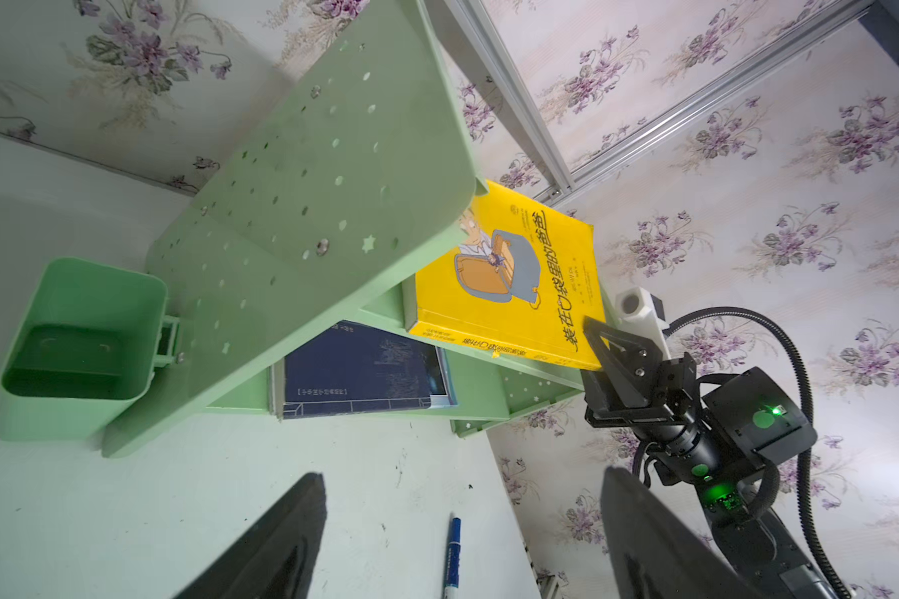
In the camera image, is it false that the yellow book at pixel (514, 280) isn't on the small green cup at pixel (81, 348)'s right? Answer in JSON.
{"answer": "yes"}
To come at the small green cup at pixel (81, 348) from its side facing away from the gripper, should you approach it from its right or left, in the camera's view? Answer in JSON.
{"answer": "left"}
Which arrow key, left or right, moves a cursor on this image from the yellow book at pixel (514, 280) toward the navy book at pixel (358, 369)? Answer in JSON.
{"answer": "left"}
